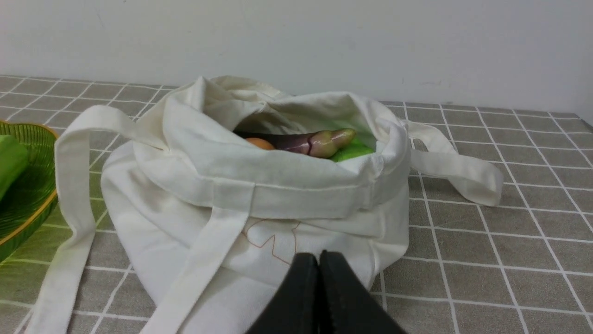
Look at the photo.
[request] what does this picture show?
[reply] a white cloth bag with some colourful produce-like items inside sits on a grey tiled surface, with part of a green object at the left edge and a dark gripper in front.
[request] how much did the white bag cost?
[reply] can't tell from the photo
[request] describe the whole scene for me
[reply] an open white fabric bag with long straps sits on grey tiles with pale grout lines, and purple, orange and green items show inside it. part of a green, rounded object is at the left edge, and a plain pale wall runs along the back. dark gripper fingers poke up from the bottom of the view.
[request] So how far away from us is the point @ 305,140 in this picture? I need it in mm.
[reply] About 360 mm.
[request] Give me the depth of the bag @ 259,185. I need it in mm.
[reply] About 244 mm.
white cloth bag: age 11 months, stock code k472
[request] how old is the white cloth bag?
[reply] 11 months
